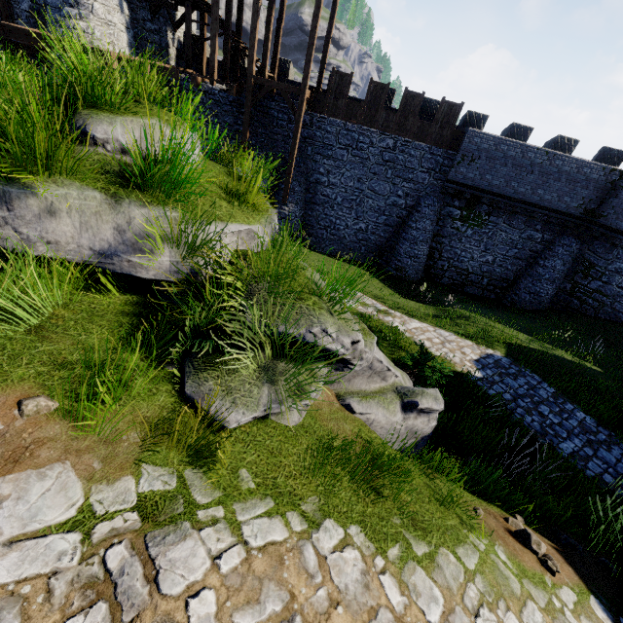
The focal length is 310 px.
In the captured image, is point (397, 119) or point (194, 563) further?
point (397, 119)

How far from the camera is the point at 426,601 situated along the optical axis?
2.51 meters

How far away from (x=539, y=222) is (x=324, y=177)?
42.9 feet

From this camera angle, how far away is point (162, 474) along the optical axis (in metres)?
2.43

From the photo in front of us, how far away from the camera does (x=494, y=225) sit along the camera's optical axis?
62.3 ft

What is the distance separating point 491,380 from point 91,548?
427 inches

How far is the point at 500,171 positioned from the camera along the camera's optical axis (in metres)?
17.1

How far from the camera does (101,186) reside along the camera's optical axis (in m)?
3.26

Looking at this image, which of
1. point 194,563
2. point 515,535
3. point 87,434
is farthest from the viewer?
point 515,535

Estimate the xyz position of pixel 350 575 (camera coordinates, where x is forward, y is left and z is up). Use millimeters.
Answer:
(2354, -298, -1997)

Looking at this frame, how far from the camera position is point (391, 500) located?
11.0ft

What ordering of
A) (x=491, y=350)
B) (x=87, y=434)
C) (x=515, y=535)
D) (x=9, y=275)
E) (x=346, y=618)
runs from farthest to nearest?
(x=491, y=350)
(x=515, y=535)
(x=9, y=275)
(x=87, y=434)
(x=346, y=618)

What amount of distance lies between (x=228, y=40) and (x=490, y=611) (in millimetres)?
24093

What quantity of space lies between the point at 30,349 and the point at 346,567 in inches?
123

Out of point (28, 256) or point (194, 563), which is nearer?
point (194, 563)

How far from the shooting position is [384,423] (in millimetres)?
5000

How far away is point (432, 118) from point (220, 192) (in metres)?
20.6

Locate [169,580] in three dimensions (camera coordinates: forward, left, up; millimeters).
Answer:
(1796, 817, -1552)

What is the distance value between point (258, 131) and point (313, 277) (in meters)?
18.0

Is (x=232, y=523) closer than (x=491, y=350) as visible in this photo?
Yes

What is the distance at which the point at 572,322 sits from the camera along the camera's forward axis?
55.9 ft

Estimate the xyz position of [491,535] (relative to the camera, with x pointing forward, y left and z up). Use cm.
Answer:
(354, -204, -255)

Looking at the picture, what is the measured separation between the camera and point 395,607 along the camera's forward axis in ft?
7.66
